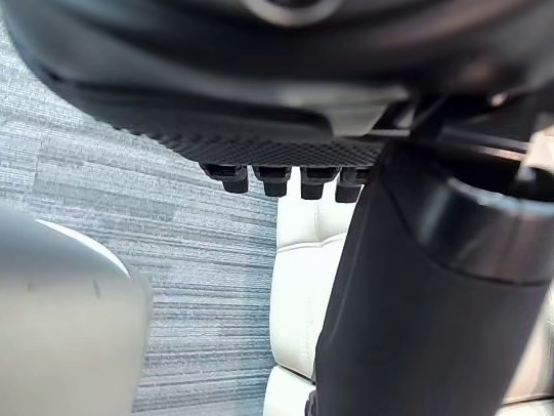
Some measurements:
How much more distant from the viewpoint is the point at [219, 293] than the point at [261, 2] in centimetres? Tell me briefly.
In this image, the point at [219, 293] is behind the point at [261, 2] by roughly 56.3 centimeters.
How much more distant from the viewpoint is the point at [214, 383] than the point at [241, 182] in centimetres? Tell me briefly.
In this image, the point at [214, 383] is behind the point at [241, 182] by roughly 45.9 centimeters.
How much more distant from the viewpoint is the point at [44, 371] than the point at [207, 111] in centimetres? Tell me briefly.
In this image, the point at [44, 371] is behind the point at [207, 111] by roughly 13.2 centimeters.
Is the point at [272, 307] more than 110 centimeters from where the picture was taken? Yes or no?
No
